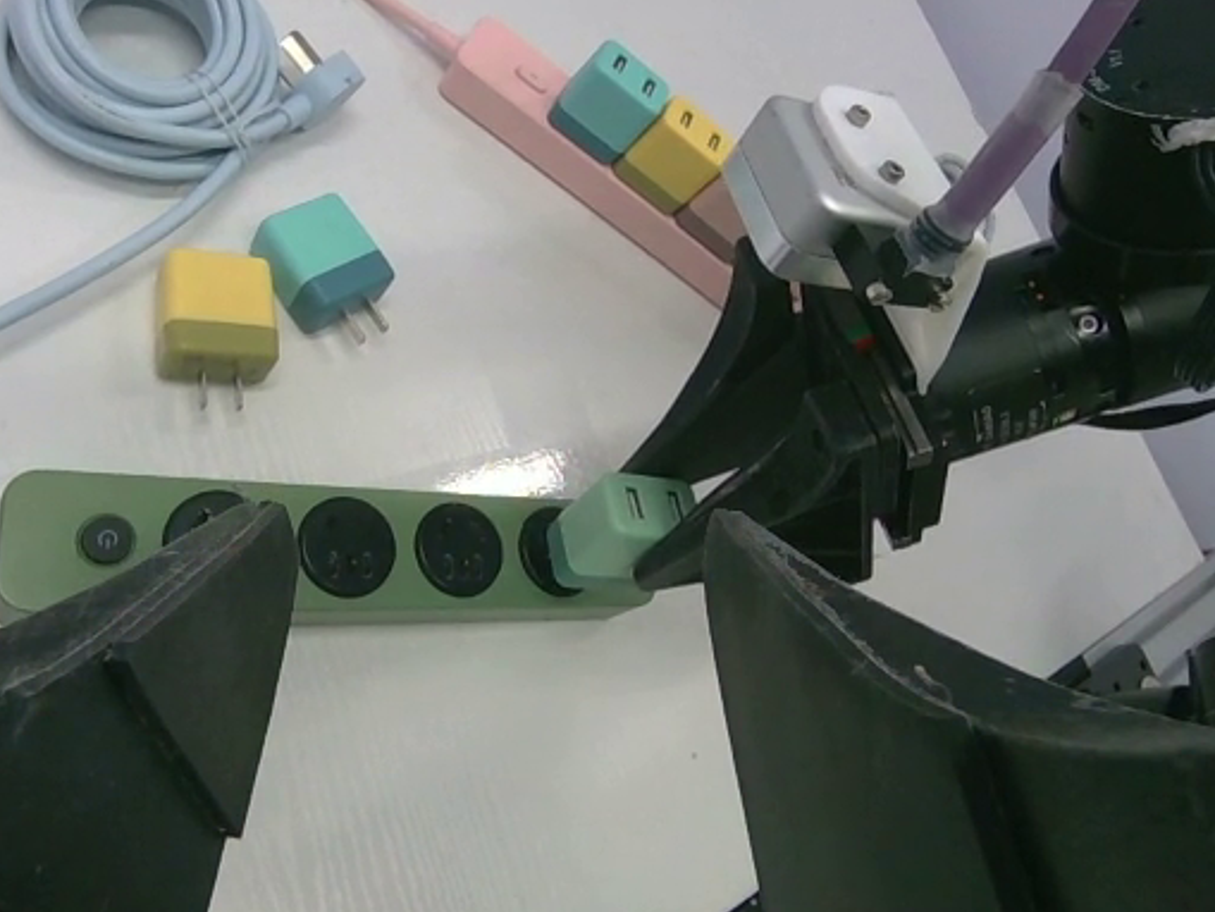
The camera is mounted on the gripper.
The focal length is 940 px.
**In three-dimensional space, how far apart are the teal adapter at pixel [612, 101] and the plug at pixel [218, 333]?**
22.4 cm.

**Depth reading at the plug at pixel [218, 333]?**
34.1 cm.

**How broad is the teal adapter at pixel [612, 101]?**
4.9 cm.

